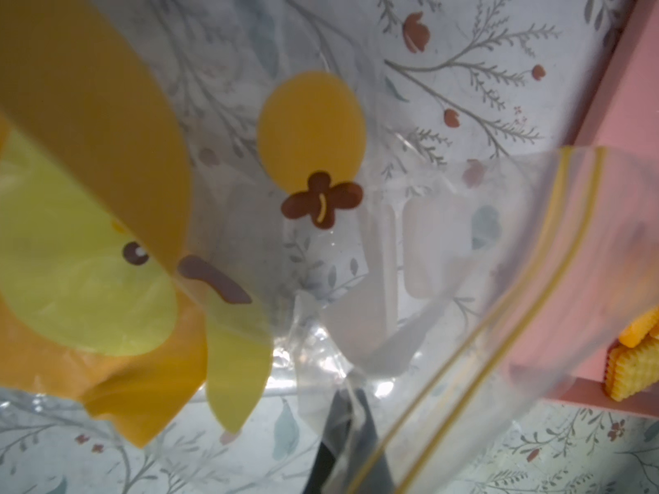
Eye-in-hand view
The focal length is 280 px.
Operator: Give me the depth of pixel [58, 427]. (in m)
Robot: 0.107
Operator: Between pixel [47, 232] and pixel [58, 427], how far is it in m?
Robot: 0.070
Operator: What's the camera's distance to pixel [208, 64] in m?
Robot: 0.088
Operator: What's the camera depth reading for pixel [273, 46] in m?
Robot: 0.091
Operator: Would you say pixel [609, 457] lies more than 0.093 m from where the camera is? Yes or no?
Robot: Yes.
